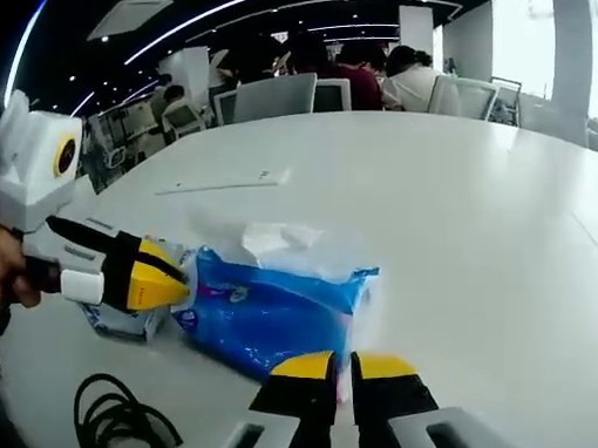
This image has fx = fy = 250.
more remote of the surface at [305, 224] and the surface at [450, 330]: surface at [305, 224]
depth difference (the surface at [514, 215] farther than the surface at [400, 411]) (cm): 17.4
nearer of the surface at [196, 421] and the surface at [335, 74]: surface at [196, 421]
measured distance the surface at [450, 330] to the surface at [305, 224] (cm): 18.6
the surface at [144, 272] z distance from camera (cm): 14.8
